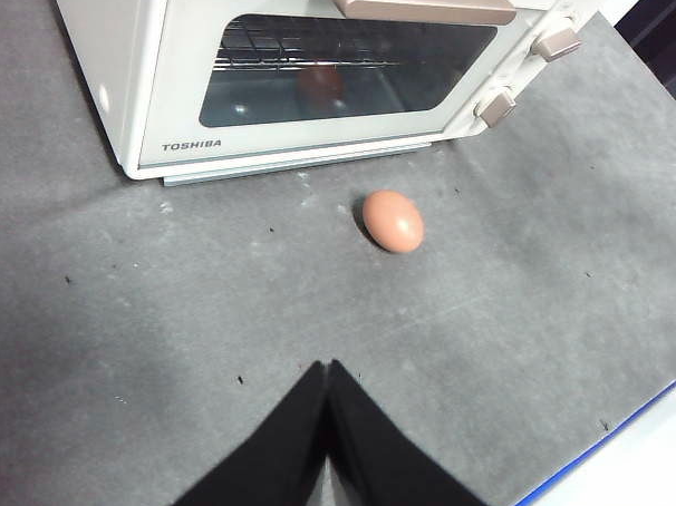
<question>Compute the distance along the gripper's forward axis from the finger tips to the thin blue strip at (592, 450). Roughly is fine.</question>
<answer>Something like 23 cm.</answer>
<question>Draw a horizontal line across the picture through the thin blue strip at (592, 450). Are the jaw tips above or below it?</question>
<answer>In the picture, the jaw tips are above the thin blue strip at (592, 450).</answer>
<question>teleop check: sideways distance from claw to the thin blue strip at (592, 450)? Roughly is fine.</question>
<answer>My estimate is 22 cm to the right.</answer>
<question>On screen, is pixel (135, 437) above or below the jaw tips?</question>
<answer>Pixel (135, 437) appears below the jaw tips in the photo.</answer>
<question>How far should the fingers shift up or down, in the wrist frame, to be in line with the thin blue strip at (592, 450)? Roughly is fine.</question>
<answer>I'd say 23 cm down.</answer>
